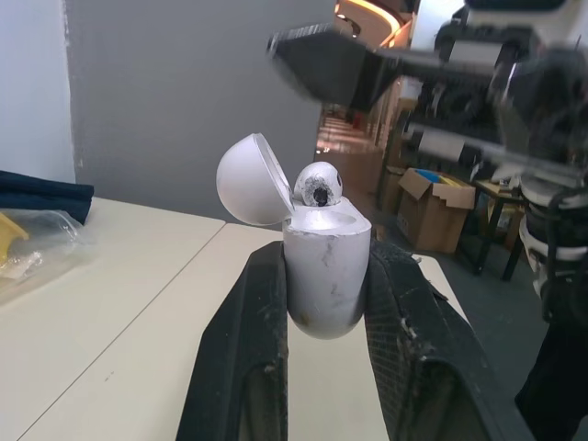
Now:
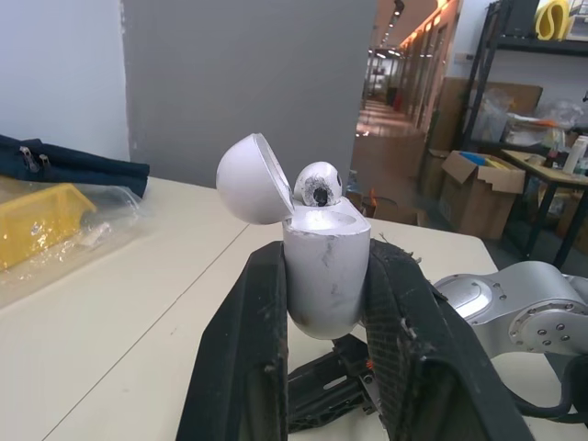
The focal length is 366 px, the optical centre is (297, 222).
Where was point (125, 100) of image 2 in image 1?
[69, 116]
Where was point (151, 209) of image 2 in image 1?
[92, 236]
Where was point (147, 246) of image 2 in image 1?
[85, 277]
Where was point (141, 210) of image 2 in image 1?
[80, 237]
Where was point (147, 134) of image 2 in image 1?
[94, 152]
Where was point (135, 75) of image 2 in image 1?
[80, 90]
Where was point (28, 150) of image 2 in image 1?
out of view
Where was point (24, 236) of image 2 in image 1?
out of view
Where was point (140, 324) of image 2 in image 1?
[68, 371]
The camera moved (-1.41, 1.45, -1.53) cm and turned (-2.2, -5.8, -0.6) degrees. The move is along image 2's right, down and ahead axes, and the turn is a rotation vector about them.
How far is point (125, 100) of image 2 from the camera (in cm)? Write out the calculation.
In image 1: (69, 116)
Lens distortion: small
With the camera's turn undone = (69, 116) rotated by (2.2, 5.8, 0.6) degrees = (116, 105)
Parallax in x = 116 − 125 = -9 px, too small to triangulate
Depth by eye ≈ 80.2 cm
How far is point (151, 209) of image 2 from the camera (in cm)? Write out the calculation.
In image 1: (92, 236)
Lens distortion: small
With the camera's turn undone = (92, 236) rotated by (2.2, 5.8, 0.6) degrees = (138, 220)
Parallax in x = 138 − 151 = -13 px
Pixels from centre = 138 − 297 = -159 px
Depth = (focal length × move right − pixels from centre × move ahead) ÷ parallax = (366 × (-1.41) − (-159) × (-1.53)) ÷ (-13) = (-516.06 − 243.27) ÷ (-13) = -759.33 ÷ (-13) = 58.4 cm
